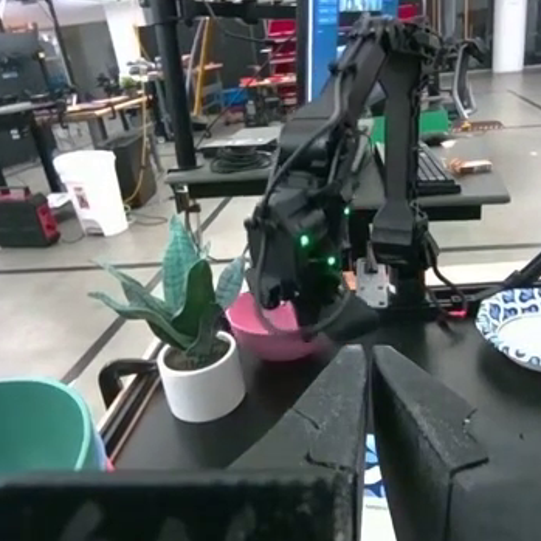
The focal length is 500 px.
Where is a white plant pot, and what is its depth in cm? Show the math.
Pixel: (205, 391)
Edges: (165, 389), (241, 369)
Size in pixels = √((241 − 165)² + (389 − 369)²) = 79 px
Real size ≈ 9.4 cm
Distance = focal length × real size ÷ size in pixels = 500 × 9.4 ÷ 79 = 59.5 cm
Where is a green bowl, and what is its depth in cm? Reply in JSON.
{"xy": [2, 428], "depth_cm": 26.7}
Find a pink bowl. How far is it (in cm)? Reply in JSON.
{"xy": [275, 346], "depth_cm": 67.6}
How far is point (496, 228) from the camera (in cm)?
323.9
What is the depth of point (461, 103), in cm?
461.0
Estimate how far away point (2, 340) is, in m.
2.599
